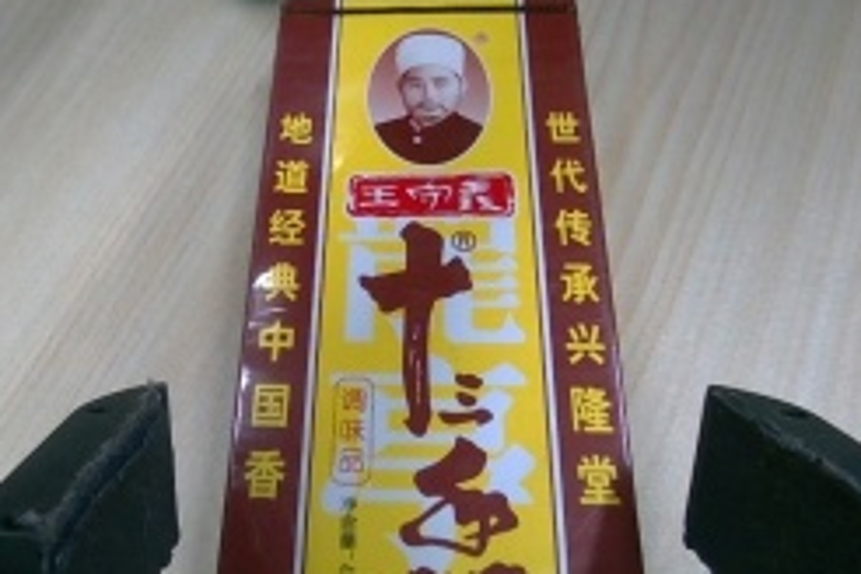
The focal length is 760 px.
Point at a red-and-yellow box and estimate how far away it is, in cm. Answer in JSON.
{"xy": [432, 502], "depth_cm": 10.7}
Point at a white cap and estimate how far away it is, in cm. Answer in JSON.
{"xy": [421, 47], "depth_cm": 14.3}
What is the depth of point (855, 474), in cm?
7.3
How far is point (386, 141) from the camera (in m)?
0.134
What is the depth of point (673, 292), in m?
0.148
